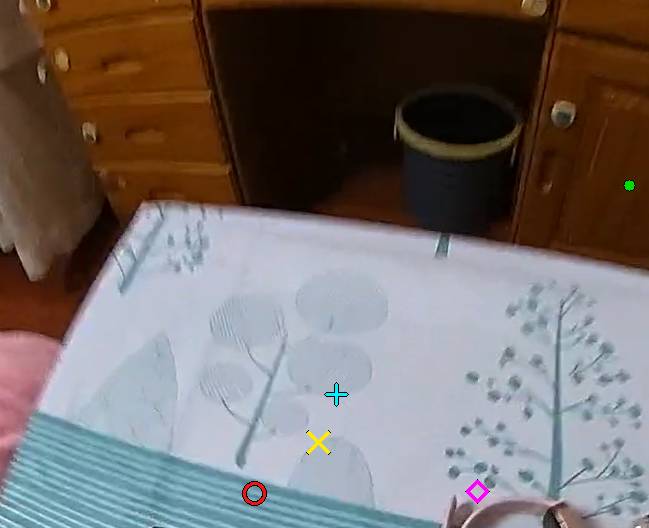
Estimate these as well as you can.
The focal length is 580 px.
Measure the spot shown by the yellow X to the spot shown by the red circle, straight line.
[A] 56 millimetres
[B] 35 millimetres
[B] 35 millimetres

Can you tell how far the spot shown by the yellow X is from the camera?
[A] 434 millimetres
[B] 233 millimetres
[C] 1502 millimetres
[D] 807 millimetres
[B] 233 millimetres

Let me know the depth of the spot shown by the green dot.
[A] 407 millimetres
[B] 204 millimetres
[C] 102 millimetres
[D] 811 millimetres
[D] 811 millimetres

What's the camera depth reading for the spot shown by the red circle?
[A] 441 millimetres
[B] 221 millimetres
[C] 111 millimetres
[B] 221 millimetres

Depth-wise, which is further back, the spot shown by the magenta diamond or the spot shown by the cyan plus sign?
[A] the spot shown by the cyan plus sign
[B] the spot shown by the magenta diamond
[A] the spot shown by the cyan plus sign

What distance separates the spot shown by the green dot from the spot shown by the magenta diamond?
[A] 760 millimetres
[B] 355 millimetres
[A] 760 millimetres

